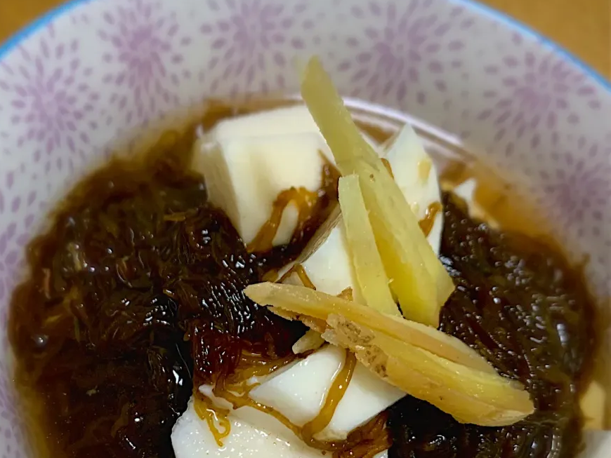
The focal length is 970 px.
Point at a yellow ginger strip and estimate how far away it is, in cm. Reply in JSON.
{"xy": [380, 203], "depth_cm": 12.0}
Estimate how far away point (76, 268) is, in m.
0.14
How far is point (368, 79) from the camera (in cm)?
15.9
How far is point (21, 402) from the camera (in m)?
0.13
